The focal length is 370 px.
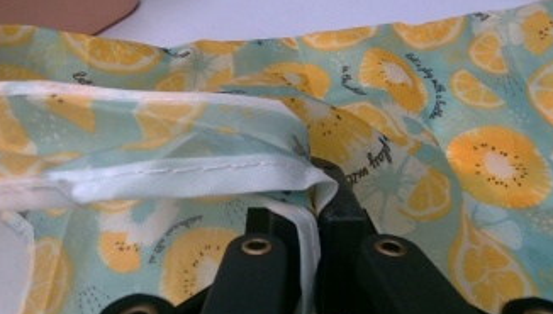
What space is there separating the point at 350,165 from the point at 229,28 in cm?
17.6

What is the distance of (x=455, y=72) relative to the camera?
22.4 cm

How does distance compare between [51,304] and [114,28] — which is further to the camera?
[114,28]

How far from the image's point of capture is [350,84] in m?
0.225

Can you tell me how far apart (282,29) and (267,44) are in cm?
4.2

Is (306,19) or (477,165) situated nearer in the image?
(477,165)

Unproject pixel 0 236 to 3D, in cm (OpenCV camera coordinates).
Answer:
(-15.2, 4.4, 19.7)

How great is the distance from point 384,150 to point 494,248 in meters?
0.064

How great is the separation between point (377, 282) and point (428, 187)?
0.414ft

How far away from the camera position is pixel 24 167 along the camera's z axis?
9.4cm

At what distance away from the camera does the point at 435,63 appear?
22.9cm

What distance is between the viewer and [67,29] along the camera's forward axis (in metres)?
0.289

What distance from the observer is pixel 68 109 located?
0.344 ft

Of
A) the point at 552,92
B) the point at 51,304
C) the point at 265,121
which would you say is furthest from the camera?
the point at 552,92

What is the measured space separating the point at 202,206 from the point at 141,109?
10.1cm

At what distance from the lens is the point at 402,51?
233mm

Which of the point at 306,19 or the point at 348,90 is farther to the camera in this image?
the point at 306,19

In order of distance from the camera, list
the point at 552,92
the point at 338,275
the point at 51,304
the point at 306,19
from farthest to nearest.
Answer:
the point at 306,19, the point at 552,92, the point at 51,304, the point at 338,275

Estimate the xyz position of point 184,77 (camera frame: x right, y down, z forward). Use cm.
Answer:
(-5.5, -4.7, 21.8)

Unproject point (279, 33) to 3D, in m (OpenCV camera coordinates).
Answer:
(0.002, -0.095, 0.282)

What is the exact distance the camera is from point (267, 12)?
0.302 meters

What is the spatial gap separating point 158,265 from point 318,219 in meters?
0.121

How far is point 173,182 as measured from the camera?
0.088 metres
